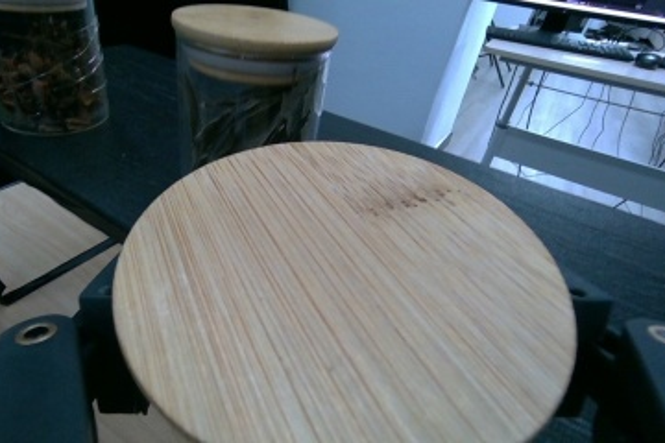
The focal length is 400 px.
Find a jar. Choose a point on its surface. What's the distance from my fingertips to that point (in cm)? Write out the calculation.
Where the fingertips would meet: pixel (317, 244), depth ≈ 11.2 cm
Jar: pixel (348, 298), depth ≈ 6.8 cm
Forward = object depth - fingertip depth = 6.8 - 11.2 = -4.4 cm
Right of the fingertips ≈ 0.2 cm
Down from the fingertips ≈ 0.6 cm
Straight-line distance = √(forward² + right² + down²) = √((-4.4)² + 0.2² + 0.6²) = 4.4 cm
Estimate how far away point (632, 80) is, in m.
1.100
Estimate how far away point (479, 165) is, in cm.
27.3
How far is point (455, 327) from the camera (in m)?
0.063
